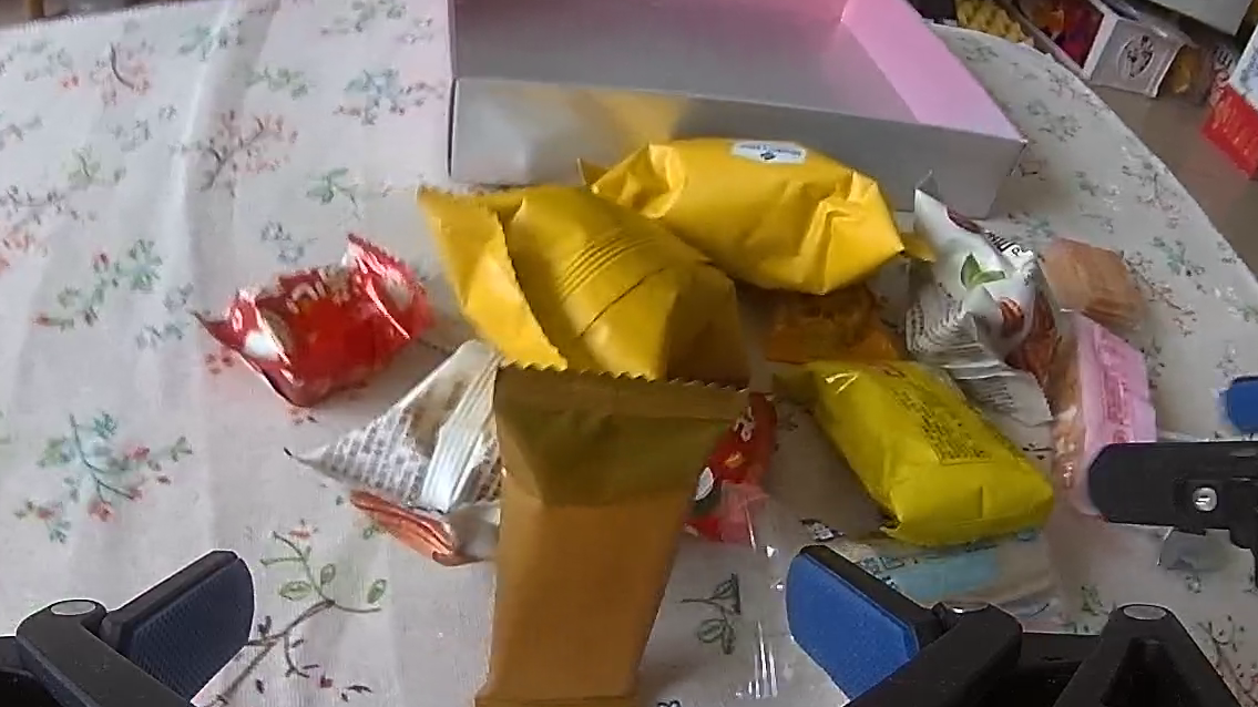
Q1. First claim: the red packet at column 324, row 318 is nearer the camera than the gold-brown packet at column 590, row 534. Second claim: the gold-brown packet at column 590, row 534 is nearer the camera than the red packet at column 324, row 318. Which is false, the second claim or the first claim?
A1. the first claim

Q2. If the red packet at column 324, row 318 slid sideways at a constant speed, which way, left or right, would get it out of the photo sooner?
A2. left

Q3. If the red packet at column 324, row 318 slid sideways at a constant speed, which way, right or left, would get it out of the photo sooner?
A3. left

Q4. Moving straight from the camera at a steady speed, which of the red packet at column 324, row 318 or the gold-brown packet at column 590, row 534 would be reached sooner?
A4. the gold-brown packet

